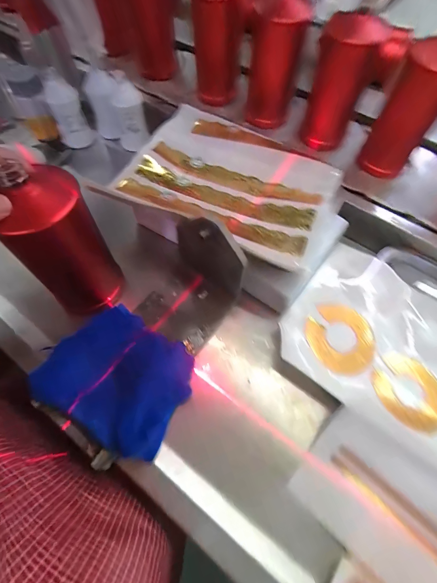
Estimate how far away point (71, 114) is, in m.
0.481
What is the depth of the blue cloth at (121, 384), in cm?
31.6
